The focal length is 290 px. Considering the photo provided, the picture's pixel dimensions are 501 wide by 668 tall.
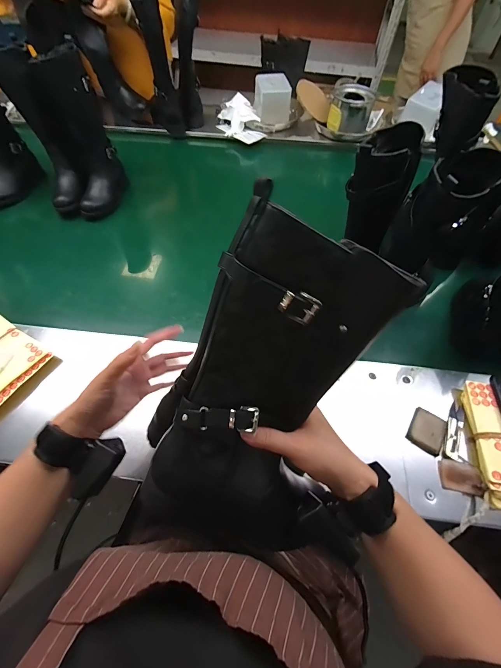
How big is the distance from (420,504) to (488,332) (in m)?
0.326

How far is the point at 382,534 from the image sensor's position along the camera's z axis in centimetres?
26.8

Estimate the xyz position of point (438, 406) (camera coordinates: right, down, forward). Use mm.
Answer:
(326, 126, 497)

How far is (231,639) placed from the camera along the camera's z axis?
18.6 centimetres

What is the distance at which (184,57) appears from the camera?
90.9 cm

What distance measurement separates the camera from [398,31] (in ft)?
5.441

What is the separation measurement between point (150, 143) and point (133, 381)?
1.059 m

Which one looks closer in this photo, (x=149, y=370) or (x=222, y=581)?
(x=222, y=581)

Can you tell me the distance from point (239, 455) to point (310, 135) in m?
1.151

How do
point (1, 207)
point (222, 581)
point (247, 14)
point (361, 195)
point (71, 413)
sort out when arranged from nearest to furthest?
point (222, 581), point (71, 413), point (361, 195), point (1, 207), point (247, 14)

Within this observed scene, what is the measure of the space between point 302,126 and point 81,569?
50.59 inches

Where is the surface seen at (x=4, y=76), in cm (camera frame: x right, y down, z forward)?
(-53.5, -56.1, 62.4)

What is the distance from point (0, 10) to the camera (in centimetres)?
87.4

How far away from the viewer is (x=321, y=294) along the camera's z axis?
22.3 centimetres

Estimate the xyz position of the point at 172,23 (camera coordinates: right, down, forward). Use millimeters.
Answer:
(-272, -1087, 1004)

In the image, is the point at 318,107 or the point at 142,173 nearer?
the point at 318,107

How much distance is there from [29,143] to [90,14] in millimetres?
453

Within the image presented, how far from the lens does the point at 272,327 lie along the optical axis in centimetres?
24.2

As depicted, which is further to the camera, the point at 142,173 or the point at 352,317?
the point at 142,173

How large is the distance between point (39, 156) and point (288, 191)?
3.113ft

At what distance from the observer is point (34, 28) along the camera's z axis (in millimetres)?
854

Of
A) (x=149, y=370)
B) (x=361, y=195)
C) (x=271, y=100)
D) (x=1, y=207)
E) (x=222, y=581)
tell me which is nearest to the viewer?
(x=222, y=581)

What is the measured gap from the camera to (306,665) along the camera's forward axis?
7.41 inches
